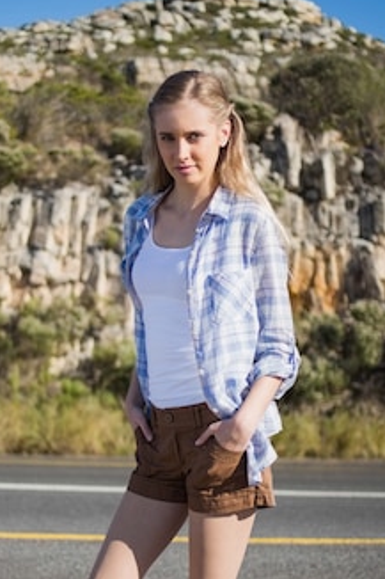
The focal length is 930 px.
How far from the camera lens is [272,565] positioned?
19.1 ft

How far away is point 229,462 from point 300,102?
2620cm

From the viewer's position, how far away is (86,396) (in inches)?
612

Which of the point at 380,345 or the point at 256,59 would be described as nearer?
the point at 380,345

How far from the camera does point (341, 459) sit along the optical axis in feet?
38.5

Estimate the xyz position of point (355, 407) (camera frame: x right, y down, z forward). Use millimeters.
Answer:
(2847, 2064, 16348)

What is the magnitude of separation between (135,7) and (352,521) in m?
52.7

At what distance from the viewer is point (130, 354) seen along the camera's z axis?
16601 mm

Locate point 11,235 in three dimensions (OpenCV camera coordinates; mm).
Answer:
(-3792, -1132, 19492)

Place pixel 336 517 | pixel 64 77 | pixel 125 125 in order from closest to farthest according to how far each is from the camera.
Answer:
pixel 336 517, pixel 125 125, pixel 64 77

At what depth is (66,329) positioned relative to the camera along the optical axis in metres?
17.3

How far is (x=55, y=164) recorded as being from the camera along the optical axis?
22.9m

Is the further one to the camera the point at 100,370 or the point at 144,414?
the point at 100,370

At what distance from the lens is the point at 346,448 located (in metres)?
11.9

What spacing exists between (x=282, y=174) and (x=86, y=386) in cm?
961

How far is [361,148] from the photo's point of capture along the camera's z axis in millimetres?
26121

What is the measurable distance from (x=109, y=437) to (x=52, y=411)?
4.63ft

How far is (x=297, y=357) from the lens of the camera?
2863 millimetres

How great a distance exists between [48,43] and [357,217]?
27159 mm

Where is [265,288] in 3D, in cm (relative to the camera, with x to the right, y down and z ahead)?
(22, 0, 284)

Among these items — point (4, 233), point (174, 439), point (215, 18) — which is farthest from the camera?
point (215, 18)

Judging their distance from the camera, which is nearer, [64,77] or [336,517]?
[336,517]

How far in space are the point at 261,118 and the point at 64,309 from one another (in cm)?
1086
